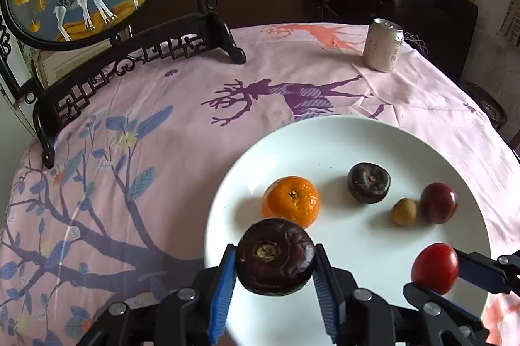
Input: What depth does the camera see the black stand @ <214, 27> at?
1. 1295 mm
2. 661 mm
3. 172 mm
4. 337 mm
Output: 4
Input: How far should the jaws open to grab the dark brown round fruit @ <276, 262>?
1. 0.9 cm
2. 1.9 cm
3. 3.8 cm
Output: 3
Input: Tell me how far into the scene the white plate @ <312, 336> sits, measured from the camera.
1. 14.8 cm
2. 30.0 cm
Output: 1
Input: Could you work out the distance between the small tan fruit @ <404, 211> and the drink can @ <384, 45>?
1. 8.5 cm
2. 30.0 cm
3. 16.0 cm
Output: 2
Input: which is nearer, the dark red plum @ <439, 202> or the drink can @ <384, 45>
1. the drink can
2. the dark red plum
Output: 2
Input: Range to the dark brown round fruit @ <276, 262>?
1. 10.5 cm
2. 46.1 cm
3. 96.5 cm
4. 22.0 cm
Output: 1
